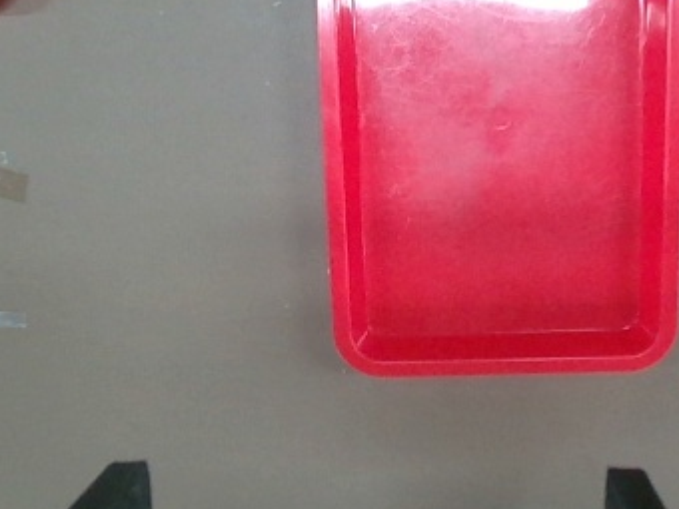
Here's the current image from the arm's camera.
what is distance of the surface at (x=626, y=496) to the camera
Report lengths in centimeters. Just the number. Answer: 13.2
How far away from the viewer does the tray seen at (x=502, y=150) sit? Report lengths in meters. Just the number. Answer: 0.579
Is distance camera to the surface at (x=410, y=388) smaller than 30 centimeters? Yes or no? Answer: No.
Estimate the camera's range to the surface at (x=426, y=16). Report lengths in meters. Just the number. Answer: 0.562
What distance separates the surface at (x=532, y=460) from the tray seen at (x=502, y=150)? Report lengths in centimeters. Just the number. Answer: 26.0
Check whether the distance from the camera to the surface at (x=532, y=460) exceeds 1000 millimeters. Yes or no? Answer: No.
